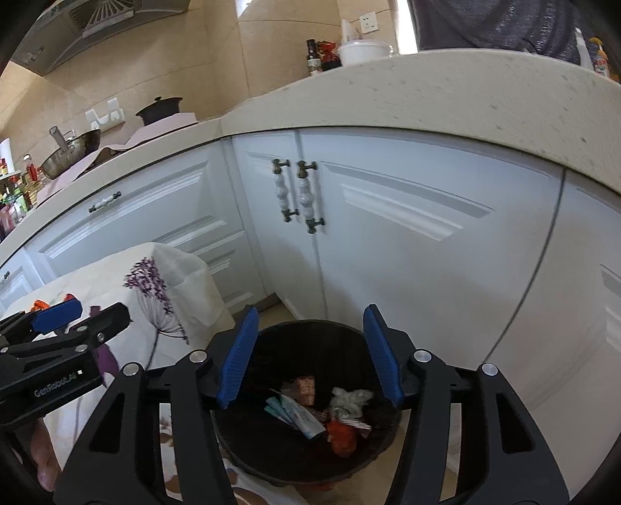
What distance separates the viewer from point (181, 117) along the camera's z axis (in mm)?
650

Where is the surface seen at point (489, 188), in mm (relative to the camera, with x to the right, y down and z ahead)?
(136, -48, 141)

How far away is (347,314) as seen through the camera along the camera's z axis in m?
0.45

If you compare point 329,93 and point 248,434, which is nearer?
point 329,93

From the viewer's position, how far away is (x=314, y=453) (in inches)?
11.18

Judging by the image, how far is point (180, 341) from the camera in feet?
1.00

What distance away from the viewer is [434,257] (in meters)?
0.22

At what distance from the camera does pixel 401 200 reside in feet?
0.76

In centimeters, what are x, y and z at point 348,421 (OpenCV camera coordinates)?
(6.0, 27.9, 31.5)

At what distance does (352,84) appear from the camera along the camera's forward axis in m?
0.17

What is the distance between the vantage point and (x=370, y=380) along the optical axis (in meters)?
0.34

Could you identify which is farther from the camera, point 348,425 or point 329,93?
point 348,425

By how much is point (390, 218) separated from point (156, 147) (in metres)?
0.62

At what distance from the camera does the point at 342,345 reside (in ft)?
1.23

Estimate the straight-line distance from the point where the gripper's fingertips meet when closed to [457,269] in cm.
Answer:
15.8

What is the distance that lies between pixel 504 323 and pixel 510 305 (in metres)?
0.02

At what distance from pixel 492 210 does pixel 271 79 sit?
0.81m

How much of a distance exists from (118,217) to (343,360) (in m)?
0.69

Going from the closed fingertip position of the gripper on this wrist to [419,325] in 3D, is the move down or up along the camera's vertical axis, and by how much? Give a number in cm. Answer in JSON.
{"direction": "down", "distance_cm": 6.1}

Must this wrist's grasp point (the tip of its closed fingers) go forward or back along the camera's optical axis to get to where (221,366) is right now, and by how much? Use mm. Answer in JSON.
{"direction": "back", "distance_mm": 56}

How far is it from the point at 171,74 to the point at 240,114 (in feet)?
2.85

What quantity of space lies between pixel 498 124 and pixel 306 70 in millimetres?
858

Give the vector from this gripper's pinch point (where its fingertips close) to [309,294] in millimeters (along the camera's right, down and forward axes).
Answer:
(-8, 73, 466)

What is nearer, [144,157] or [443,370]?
[443,370]

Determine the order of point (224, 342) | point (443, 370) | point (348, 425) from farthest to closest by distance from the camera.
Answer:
point (348, 425)
point (224, 342)
point (443, 370)

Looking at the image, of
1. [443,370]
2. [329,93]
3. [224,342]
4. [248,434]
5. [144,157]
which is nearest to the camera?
[443,370]

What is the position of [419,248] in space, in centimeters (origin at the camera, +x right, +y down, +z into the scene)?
(11.4, -0.2, 23.6)
